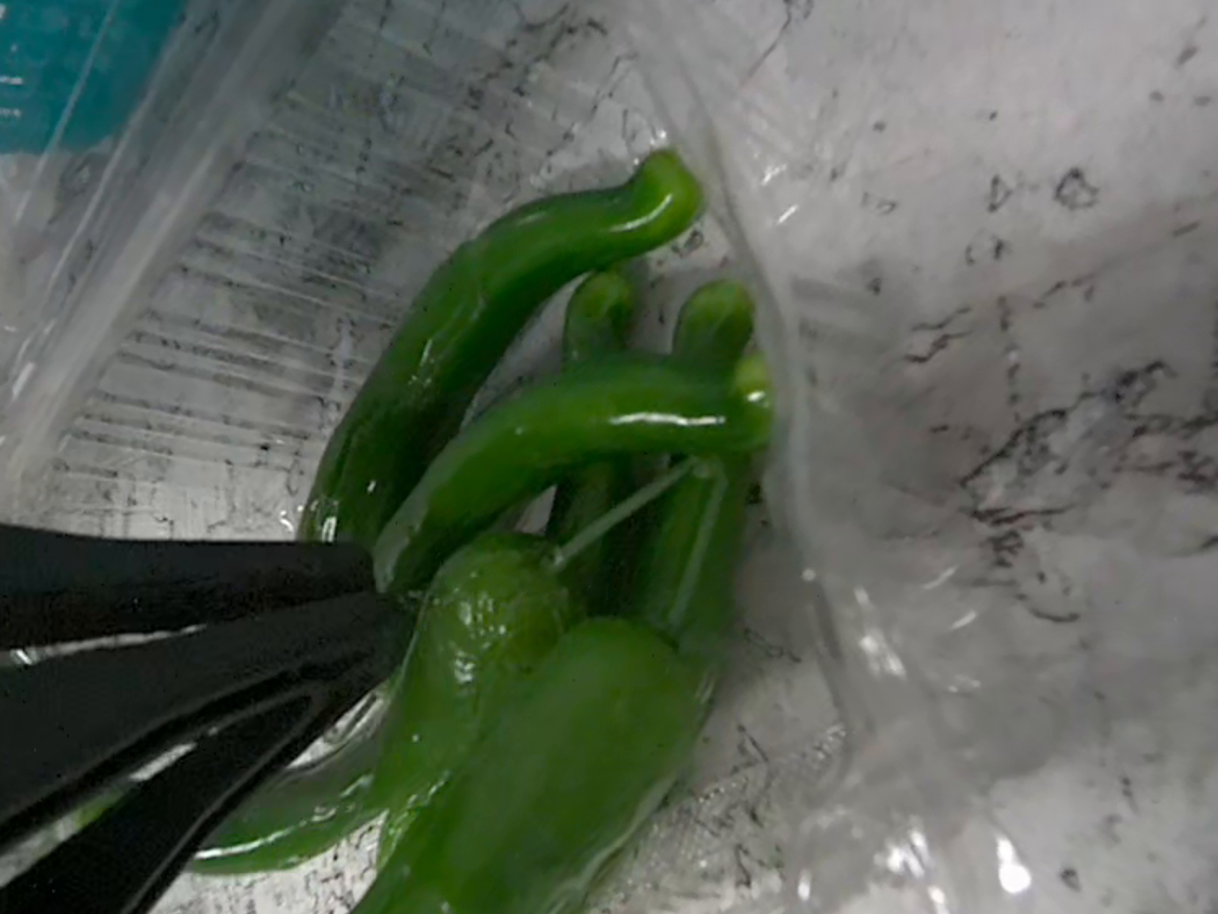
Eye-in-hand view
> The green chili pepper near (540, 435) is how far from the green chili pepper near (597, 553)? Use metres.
0.018 m
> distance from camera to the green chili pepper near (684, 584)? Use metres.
0.154 m
